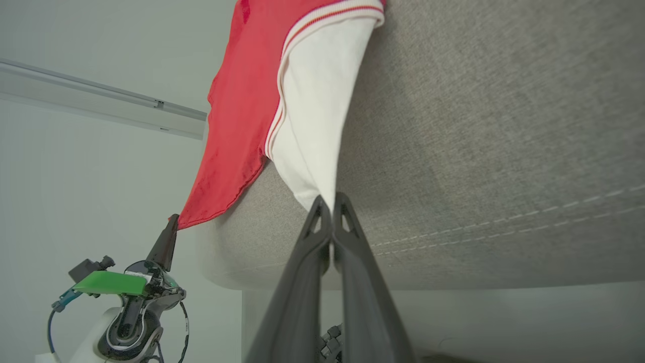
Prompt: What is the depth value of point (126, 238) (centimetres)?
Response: 83.9 centimetres

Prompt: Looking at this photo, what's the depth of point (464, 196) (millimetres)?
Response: 103 millimetres

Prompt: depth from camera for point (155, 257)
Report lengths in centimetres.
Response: 32.3 centimetres

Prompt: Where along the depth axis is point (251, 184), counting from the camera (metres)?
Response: 0.280 metres

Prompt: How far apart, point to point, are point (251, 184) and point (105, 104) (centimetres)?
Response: 104.1 centimetres

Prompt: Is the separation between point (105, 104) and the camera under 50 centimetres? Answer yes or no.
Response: no

